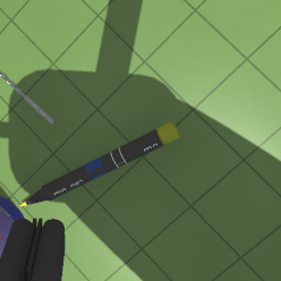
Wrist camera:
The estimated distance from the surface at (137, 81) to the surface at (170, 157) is two inches.
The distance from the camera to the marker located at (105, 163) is nine inches.
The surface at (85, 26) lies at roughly ten inches from the camera.
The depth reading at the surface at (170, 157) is ten inches.
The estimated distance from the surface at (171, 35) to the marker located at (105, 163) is three inches.
